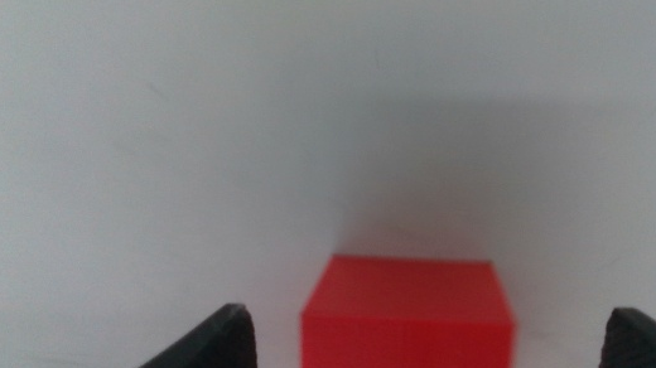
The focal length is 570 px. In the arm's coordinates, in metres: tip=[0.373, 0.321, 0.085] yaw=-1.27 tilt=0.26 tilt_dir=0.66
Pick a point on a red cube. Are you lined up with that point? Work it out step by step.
Red cube: at (406, 335)
Where the gripper would land: (431, 312)
Gap right in the image ≈ -0.006 m
Gap up in the image ≈ -0.006 m
Image right, in the arm's axes = (cos(yaw), sin(yaw)) = (cos(-1.27), sin(-1.27)) = (0.296, -0.955)
Image up, in the arm's axes = (-sin(yaw), cos(yaw)) = (0.955, 0.296)
Move = gap right × image right + gap up × image up = -0.006 × (0.296, -0.955) + (-0.006) × (0.955, 0.296) = (-0.008, 0.004) m
New position = tip + move = (0.373, 0.321) + (-0.008, 0.004) = (0.365, 0.325) m
Distance to move = √((-0.008)² + 0.004²) = 0.009 m
Lined up (within 0.02 m)? 0.009 < 0.02, so yes
